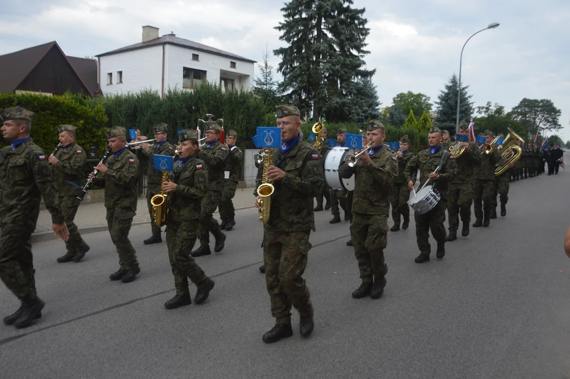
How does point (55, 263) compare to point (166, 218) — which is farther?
point (55, 263)

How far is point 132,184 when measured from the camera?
5.83 meters

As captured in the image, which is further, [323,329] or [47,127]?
[47,127]

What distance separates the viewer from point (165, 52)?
33000 millimetres

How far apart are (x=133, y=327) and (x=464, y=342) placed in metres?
3.13

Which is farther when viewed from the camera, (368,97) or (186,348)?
(368,97)

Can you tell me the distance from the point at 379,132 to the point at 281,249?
2.15 meters

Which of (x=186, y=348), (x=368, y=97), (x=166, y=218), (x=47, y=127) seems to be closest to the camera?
(x=186, y=348)

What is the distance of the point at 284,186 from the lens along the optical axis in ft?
13.1

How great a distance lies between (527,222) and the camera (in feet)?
35.8

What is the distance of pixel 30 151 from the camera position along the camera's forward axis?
4.40 metres

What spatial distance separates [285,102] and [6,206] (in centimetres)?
2548

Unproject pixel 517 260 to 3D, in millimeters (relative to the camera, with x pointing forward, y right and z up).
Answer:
(7273, 3707, -1139)

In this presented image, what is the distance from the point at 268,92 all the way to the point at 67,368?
2352 cm

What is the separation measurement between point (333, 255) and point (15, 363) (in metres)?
4.77

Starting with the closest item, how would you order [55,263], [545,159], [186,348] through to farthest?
[186,348] < [55,263] < [545,159]

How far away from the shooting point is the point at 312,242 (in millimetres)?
8383

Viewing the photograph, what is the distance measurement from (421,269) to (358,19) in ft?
84.0

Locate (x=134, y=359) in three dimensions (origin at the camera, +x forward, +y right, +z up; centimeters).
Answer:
(377, -125, -141)

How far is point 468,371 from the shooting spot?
3670 millimetres

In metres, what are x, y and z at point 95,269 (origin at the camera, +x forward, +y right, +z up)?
(6.43, -2.67, -1.13)

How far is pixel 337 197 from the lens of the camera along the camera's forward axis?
10438 mm

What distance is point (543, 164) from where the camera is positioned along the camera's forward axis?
110ft
